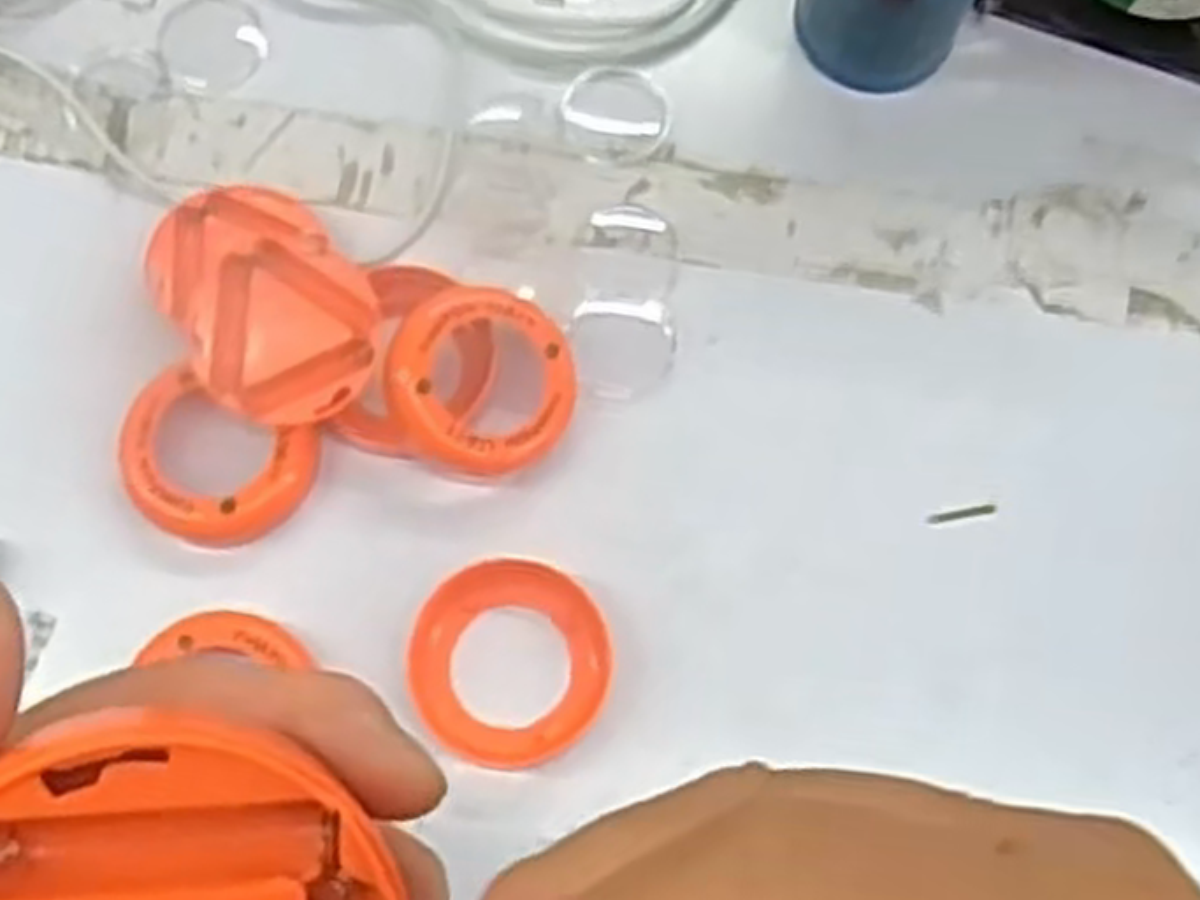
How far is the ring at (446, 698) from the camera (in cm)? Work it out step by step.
Opposite edges: (508, 557), (508, 771)
Physical span ≈ 7.2 cm
Span in pixels = 771 - 557 = 214 px
Focal length ≈ 1400 px
Depth = focal length * physical span / span in pixels = 1400 * 7.2 / 214 = 47.1 cm
